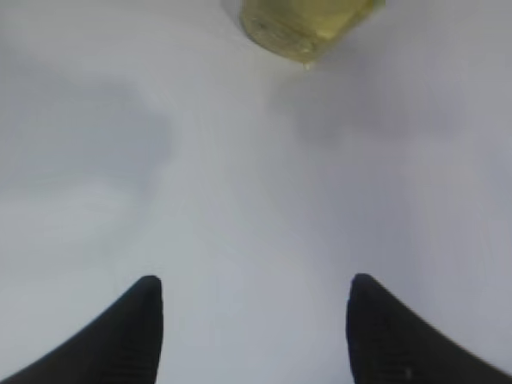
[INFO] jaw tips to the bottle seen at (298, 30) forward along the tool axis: 0.159 metres
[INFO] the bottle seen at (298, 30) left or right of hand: right
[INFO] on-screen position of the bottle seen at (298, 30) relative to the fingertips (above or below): above
